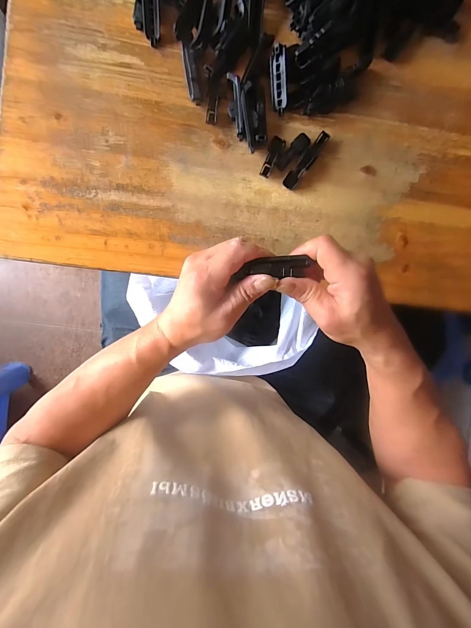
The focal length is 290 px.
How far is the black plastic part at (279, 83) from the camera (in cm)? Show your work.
Endpoints: (277, 43), (279, 114)
True size ≈ 8.7 cm
Size in pixels = √((279 - 277)² + (114 - 43)²) = 71 px
Distance = focal length × true size / size in pixels = 290 × 8.7 / 71 = 35.5 cm
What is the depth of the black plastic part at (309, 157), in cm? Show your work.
Endpoints: (327, 133), (285, 188)
True size ≈ 8.7 cm
Size in pixels = √((327 - 285)² + (188 - 133)²) = 69 px
Distance = focal length × true size / size in pixels = 290 × 8.7 / 69 = 36.6 cm
